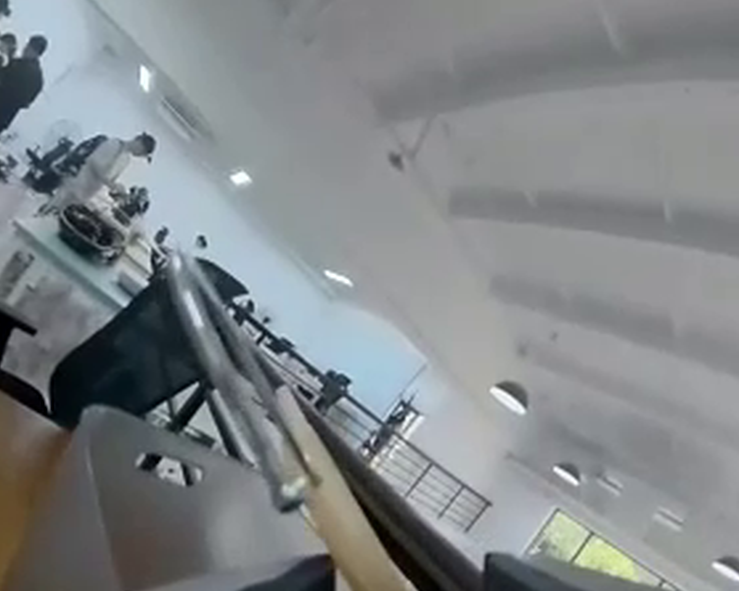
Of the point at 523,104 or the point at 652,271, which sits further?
the point at 652,271

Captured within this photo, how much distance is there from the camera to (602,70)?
223.5 centimetres

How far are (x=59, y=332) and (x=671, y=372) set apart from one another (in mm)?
6205

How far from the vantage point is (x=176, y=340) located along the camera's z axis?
1088 mm

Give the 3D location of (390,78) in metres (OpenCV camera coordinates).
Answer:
(0.172, -2.118, 3.736)

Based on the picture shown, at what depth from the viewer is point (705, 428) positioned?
391.5 centimetres

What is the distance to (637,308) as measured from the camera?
3.731 meters

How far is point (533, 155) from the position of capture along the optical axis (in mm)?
3449

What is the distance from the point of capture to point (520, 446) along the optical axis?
563.5 cm

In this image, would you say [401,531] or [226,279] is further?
[226,279]

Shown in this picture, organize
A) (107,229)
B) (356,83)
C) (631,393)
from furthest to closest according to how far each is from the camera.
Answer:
1. (631,393)
2. (356,83)
3. (107,229)

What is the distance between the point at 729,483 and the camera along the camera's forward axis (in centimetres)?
380.9

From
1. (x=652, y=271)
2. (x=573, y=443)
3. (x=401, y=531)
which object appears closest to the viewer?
(x=401, y=531)

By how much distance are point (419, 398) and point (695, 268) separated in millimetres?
3585

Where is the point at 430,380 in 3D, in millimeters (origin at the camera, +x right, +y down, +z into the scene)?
(814, 1134, 5224)

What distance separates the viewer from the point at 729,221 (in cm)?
239.3

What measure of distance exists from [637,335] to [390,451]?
3.448 metres

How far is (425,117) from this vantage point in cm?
379.1

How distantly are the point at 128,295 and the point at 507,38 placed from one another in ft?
9.595

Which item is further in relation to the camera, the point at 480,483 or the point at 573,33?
the point at 480,483

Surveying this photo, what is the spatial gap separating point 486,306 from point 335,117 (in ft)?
10.475

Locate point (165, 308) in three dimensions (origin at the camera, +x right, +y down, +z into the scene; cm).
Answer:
(-63.4, 2.8, 119.3)

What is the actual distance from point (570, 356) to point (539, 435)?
4.419 feet
